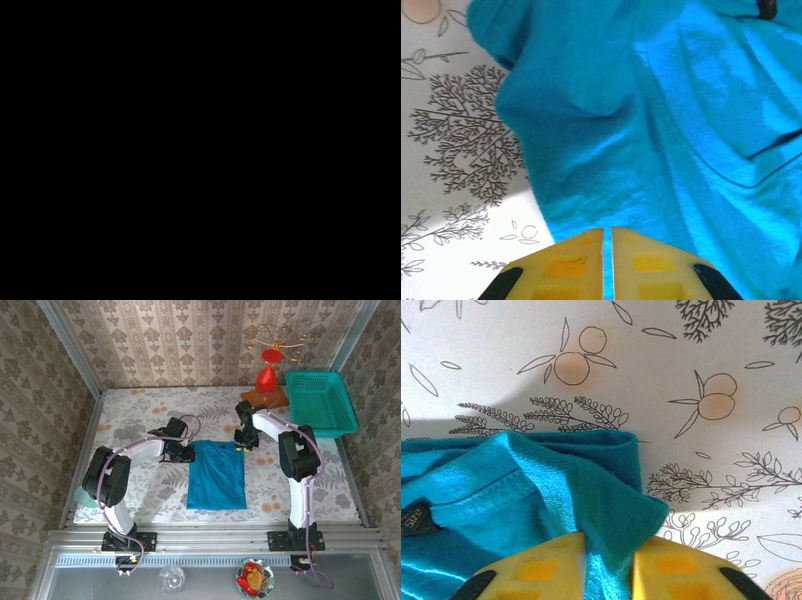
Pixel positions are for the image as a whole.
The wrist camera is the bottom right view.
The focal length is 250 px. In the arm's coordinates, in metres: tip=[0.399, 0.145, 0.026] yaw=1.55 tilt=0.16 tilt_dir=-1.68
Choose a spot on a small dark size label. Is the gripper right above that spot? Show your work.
Small dark size label: at (414, 520)
Spot straight below the gripper: (606, 542)
Error right in the picture ~ -0.077 m
Error up in the picture ~ 0.005 m
Picture right, in the arm's axes = (cos(yaw), sin(yaw)) = (cos(1.55), sin(1.55)) = (0.021, 1.000)
Picture up, in the arm's axes = (-sin(yaw), cos(yaw)) = (-1.000, 0.021)
Move = error right * picture right + error up * picture up = -0.077 * (0.021, 1.000) + 0.005 * (-1.000, 0.021) = (-0.007, -0.077) m
Target = tip + move = (0.399, 0.145) + (-0.007, -0.077) = (0.392, 0.068) m
Length of the move = sqrt((-0.007)**2 + (-0.077)**2) = 0.077 m
Lined up (within 0.02 m)? 0.077 >= 0.02, so no
